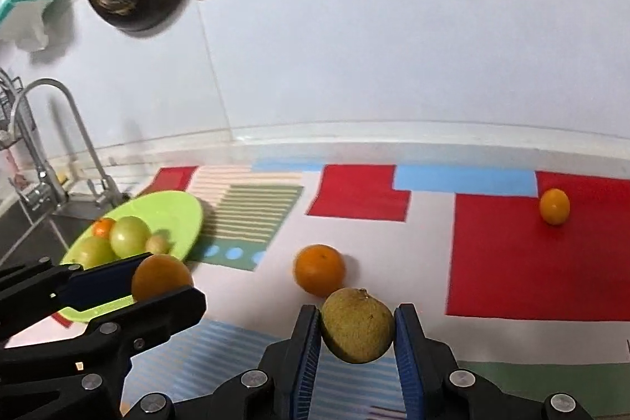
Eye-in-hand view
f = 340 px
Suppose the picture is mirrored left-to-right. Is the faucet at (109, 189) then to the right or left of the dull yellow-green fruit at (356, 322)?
right
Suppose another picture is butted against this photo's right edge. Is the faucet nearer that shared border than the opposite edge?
no
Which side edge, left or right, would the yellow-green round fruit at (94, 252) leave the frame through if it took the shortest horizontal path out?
left
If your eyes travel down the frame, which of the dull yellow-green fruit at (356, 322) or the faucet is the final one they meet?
the dull yellow-green fruit
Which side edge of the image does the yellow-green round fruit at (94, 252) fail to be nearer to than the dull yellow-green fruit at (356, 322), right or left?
right
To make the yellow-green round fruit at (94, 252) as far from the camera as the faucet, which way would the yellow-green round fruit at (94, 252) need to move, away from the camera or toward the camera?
away from the camera
